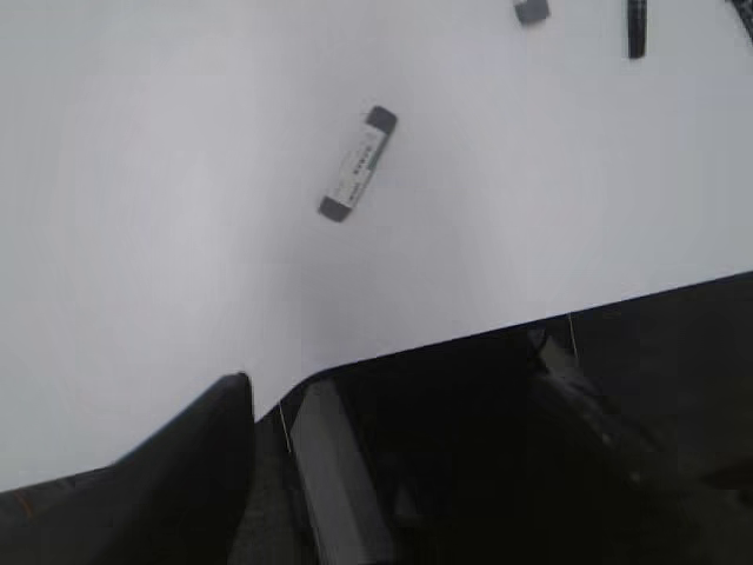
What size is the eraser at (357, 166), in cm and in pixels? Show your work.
Actual span ≈ 6.6 cm
Edge pixels: (330, 219), (388, 111)
Span in pixels = √((388 - 330)² + (219 - 111)²) = 123 px
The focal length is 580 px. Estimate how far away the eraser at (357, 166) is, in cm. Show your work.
Distance = focal length · actual span / span in pixels = 580 · 6.6 / 123 = 31.1 cm
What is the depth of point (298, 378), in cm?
33.2
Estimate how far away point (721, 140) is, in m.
0.351
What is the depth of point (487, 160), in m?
0.330
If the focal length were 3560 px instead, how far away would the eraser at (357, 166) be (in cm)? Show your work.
Distance = focal length · actual span / span in pixels = 3560 · 6.6 / 123 = 191.0 cm
